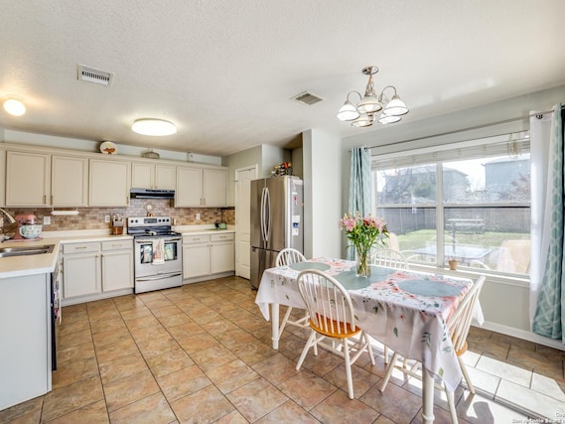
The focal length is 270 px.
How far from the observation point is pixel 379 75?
2309mm

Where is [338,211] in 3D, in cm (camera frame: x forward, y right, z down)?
(428, 88, -2)

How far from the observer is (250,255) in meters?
4.57

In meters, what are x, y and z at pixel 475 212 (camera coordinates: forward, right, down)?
(3.16, 2.25, 0.01)

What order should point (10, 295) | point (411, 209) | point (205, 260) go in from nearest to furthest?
point (10, 295) → point (411, 209) → point (205, 260)

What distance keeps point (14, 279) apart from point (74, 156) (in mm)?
2782

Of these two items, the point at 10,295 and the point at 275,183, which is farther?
the point at 275,183

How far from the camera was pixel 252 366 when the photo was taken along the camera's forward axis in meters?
2.26

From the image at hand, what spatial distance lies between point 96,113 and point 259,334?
10.3 feet

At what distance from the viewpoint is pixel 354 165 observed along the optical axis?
399 cm

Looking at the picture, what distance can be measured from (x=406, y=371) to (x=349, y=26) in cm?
237

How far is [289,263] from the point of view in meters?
3.05

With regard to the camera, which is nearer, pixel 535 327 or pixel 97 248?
pixel 535 327

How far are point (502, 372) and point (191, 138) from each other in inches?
182

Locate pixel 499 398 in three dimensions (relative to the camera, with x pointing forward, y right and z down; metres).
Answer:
(1.89, 1.52, 1.30)

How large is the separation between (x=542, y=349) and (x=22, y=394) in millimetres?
4336

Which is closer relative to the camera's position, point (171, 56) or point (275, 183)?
point (171, 56)

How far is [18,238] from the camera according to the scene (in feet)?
12.0

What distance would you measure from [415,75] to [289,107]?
4.19ft

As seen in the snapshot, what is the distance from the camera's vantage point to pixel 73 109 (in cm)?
299

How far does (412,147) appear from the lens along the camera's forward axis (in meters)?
3.50

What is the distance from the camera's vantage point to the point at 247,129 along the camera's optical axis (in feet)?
12.5

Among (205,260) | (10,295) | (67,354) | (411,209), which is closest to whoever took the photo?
(10,295)
